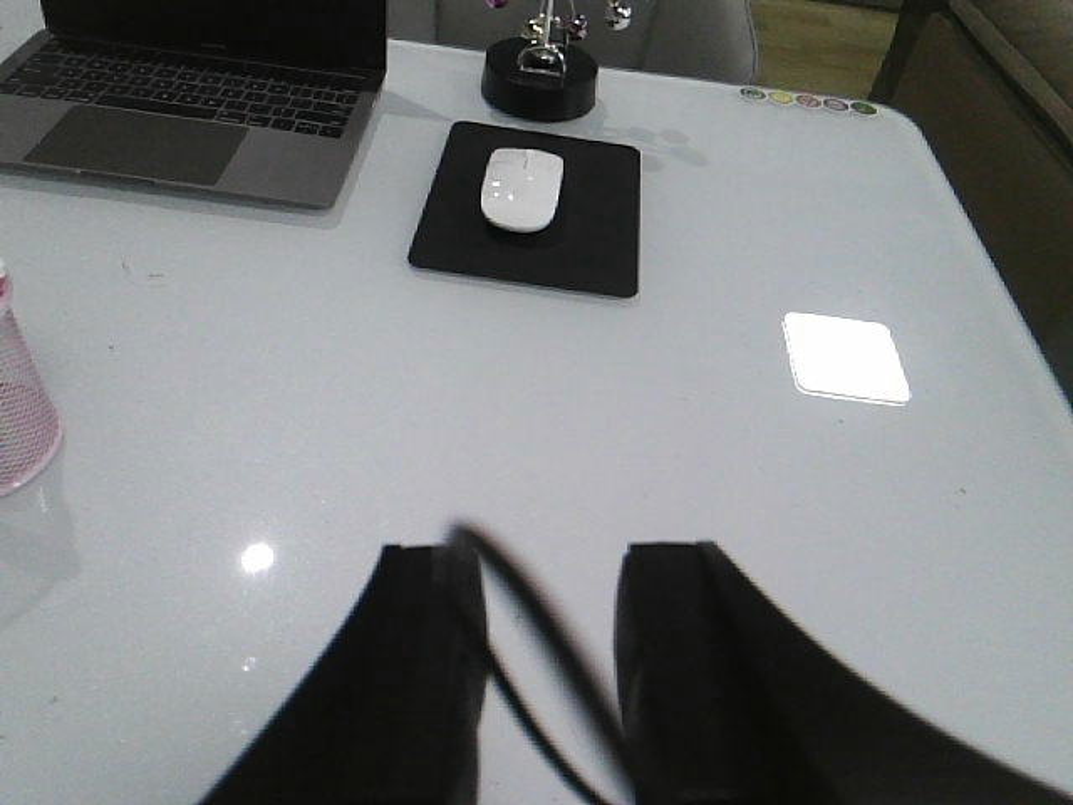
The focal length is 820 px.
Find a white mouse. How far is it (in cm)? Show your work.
Location: (523, 176)
Endpoints: (484, 184), (556, 196)
Size in pixels = sqrt((556 - 484)^2 + (196 - 184)^2) = 73 px
True size ≈ 5.5 cm
Distance from the camera = focal length * true size / size in pixels = 820 * 5.5 / 73 = 61.8 cm
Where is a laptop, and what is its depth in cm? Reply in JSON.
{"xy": [240, 99], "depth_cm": 68.2}
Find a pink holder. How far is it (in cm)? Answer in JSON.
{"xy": [31, 431], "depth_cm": 41.3}
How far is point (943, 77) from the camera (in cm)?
142.2
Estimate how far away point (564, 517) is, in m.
0.440
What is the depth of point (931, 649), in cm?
41.1
